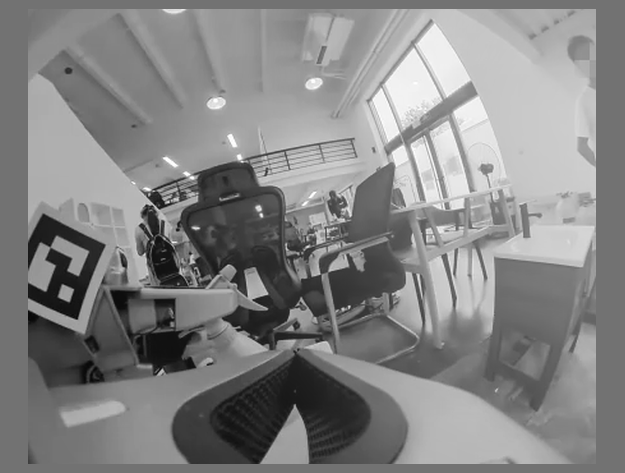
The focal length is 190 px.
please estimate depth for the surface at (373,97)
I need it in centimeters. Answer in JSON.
{"result_cm": 484}
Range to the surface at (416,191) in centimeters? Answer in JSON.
{"result_cm": 442}
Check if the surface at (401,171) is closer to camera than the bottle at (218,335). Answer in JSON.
{"result": false}
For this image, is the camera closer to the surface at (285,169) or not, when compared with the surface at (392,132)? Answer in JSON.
{"result": false}
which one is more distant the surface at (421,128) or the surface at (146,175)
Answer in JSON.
{"result": "surface at (146,175)"}
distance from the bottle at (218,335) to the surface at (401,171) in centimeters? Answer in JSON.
{"result_cm": 549}
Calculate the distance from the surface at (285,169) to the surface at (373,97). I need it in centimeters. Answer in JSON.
{"result_cm": 334}
